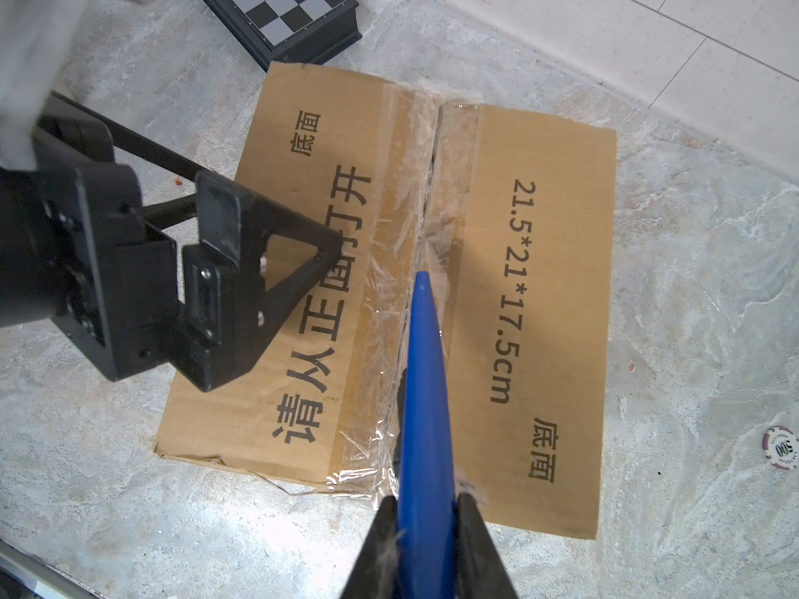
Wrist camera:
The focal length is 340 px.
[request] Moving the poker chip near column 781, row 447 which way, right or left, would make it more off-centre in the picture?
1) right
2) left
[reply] 1)
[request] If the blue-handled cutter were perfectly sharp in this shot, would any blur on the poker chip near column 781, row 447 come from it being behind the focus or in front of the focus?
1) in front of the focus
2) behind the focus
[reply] 2)
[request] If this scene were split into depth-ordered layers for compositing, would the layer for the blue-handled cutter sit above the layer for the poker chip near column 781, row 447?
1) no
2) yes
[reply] 2)
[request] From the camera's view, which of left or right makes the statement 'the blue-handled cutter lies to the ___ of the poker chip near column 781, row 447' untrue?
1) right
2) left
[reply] 1)
